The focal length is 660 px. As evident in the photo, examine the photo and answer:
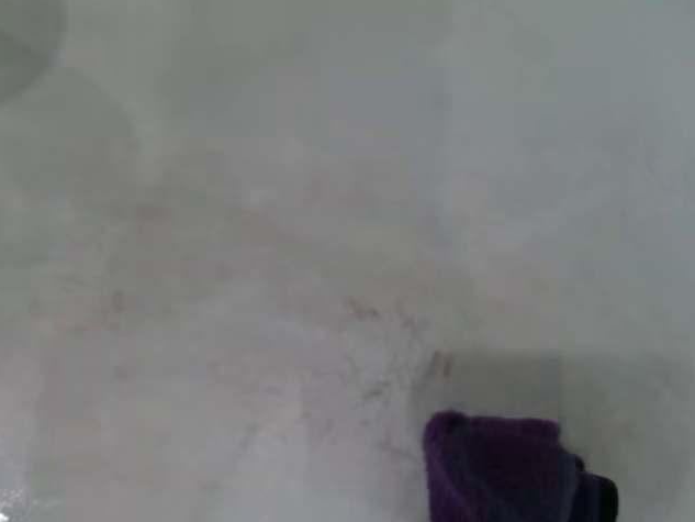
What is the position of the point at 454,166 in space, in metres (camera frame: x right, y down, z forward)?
(0.041, -0.036, 0.256)

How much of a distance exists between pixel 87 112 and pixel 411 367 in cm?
14.2

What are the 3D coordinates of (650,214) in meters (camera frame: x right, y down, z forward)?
(0.122, -0.019, 0.269)

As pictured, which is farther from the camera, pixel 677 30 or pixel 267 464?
pixel 677 30

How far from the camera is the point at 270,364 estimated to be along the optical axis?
219 mm

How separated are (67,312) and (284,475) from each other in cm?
8.5

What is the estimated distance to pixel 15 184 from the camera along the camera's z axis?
21.9 cm

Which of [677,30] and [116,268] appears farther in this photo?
[677,30]

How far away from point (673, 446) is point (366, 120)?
0.164 meters

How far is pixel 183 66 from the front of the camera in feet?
0.803

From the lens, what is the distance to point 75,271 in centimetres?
21.5

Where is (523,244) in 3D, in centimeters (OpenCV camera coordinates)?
(6.7, -0.6, 25.2)

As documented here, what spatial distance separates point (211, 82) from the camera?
9.65 inches

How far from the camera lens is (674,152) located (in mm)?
281

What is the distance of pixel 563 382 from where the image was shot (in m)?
0.239

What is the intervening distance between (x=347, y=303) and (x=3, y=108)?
133mm

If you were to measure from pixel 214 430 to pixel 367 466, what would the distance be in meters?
0.050

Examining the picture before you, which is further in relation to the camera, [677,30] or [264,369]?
[677,30]

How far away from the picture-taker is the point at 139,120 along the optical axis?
235 millimetres

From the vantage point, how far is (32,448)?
0.197 m

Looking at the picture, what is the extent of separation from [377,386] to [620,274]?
0.354ft
